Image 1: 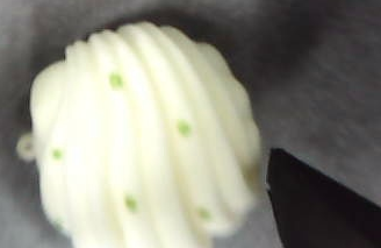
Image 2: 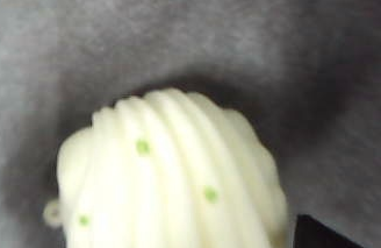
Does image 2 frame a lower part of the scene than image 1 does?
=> no
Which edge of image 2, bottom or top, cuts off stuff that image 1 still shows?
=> bottom
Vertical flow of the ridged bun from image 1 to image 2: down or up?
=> down
